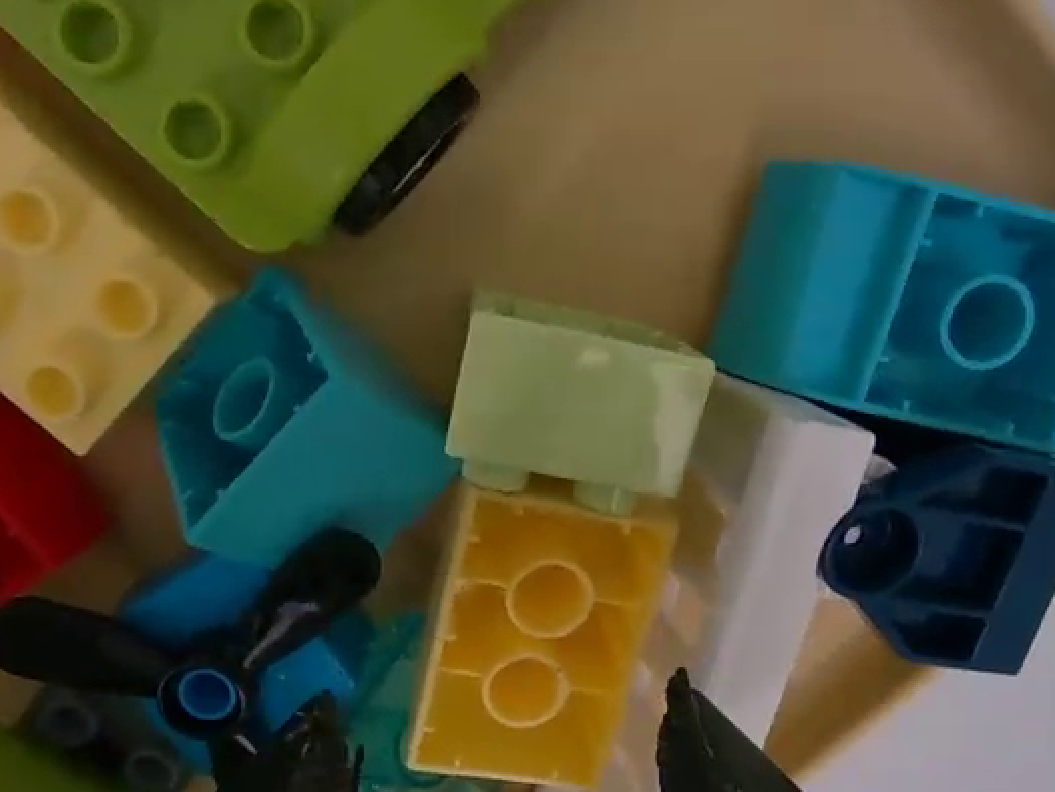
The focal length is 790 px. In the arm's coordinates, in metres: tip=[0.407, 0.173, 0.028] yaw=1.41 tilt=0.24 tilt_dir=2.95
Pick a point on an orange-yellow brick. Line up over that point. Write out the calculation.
Orange-yellow brick: pixel (525, 700)
Spot straight below the gripper: (490, 665)
Offset right in the picture ≈ 0.005 m
Offset up in the picture ≈ -0.006 m
Picture right, in the arm's axes = (cos(yaw), sin(yaw)) = (cos(1.41), sin(1.41)) = (0.160, 0.987)
Picture up, in the arm's axes = (-sin(yaw), cos(yaw)) = (-0.987, 0.160)
Move = offset right · picture right + offset up · picture up = 0.005 · (0.160, 0.987) + (-0.006) · (-0.987, 0.160) = (0.007, 0.004) m
Goal = tip + move = (0.407, 0.173) + (0.007, 0.004) = (0.414, 0.177) m
Length of the move = √(0.007² + 0.004²) = 0.008 m
Already lined up (within 0.02 m)? 0.008 < 0.02, so yes
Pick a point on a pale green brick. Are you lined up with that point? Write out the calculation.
Pale green brick: pixel (581, 397)
Spot straight below the gripper: (490, 665)
Offset right in the picture ≈ 0.012 m
Offset up in the picture ≈ 0.040 m
Picture right, in the arm's axes = (cos(yaw), sin(yaw)) = (cos(1.41), sin(1.41)) = (0.160, 0.987)
Picture up, in the arm's axes = (-sin(yaw), cos(yaw)) = (-0.987, 0.160)
Move = offset right · picture right + offset up · picture up = 0.012 · (0.160, 0.987) + 0.040 · (-0.987, 0.160) = (-0.038, 0.018) m
Goal = tip + move = (0.407, 0.173) + (-0.038, 0.018) = (0.369, 0.191) m
Length of the move = √((-0.038)² + 0.018²) = 0.042 m
Lined up (within 0.02 m)? 0.042 ≥ 0.02, so no
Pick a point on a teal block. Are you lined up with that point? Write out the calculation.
Teal block: pixel (290, 417)
Spot straight below the gripper: (490, 665)
Offset right in the picture ≈ -0.027 m
Offset up in the picture ≈ 0.036 m
Picture right, in the arm's axes = (cos(yaw), sin(yaw)) = (cos(1.41), sin(1.41)) = (0.160, 0.987)
Picture up, in the arm's axes = (-sin(yaw), cos(yaw)) = (-0.987, 0.160)
Move = offset right · picture right + offset up · picture up = -0.027 · (0.160, 0.987) + 0.036 · (-0.987, 0.160) = (-0.040, -0.021) m
Goal = tip + move = (0.407, 0.173) + (-0.040, -0.021) = (0.367, 0.152) m
Length of the move = √((-0.040)² + (-0.021)²) = 0.045 m
Lined up (within 0.02 m)? 0.045 ≥ 0.02, so no
